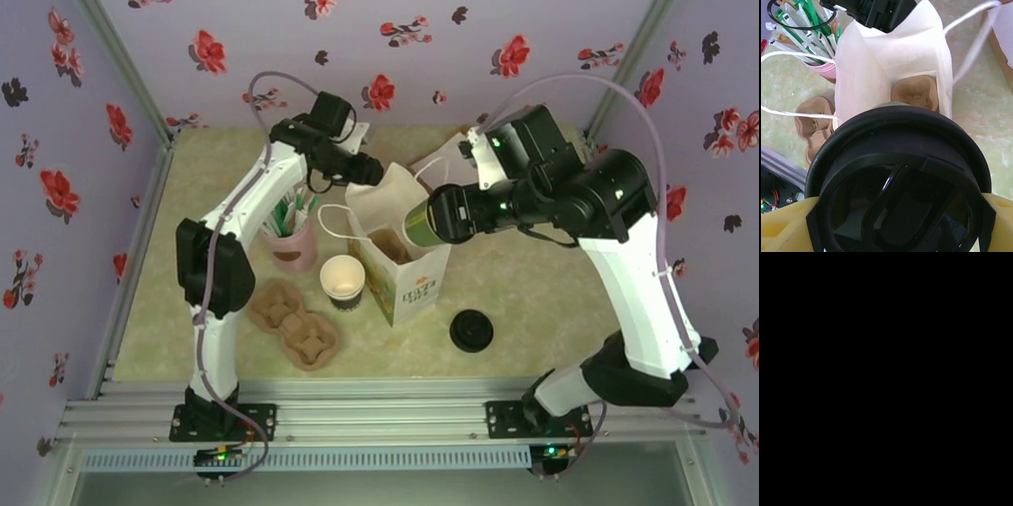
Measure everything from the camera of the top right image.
(1) How far is the round black lid at pixel <898, 179> located from the brown pulp carrier at pixel <916, 92>? No need to be exact.
Solution: about 403 mm
(2) Verify: the round black lid at pixel <898, 179> has smaller depth from the camera than the brown pulp carrier at pixel <916, 92>. Yes or no?
Solution: yes
(3) Say the depth of the point at <782, 63>. No need to be exact.
Solution: about 657 mm
(4) How far does the camera sit from the point at <762, 150>? No need to be exact.
Solution: about 616 mm
(5) Give me the depth of the point at <971, 86>. No need to be exact.
Solution: about 466 mm
(6) Please report the distance between the lens and the point at <826, 76>. No need to be exact.
Solution: about 461 mm
